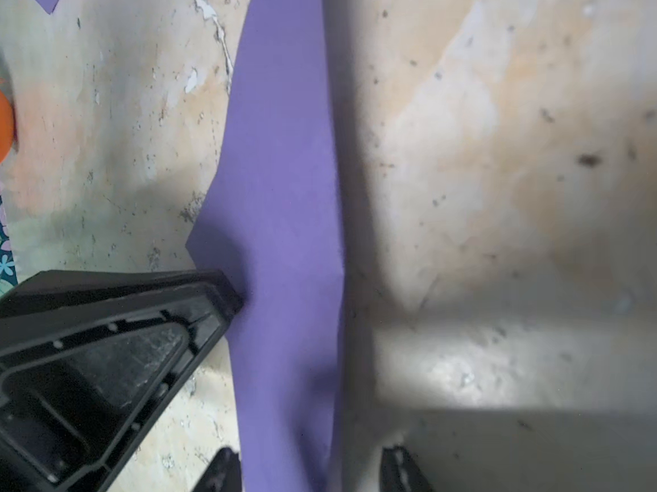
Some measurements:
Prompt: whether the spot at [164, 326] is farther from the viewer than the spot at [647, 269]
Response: yes

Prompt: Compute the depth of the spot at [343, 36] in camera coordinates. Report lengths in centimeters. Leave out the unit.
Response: 9

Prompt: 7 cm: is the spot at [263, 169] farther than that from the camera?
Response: yes

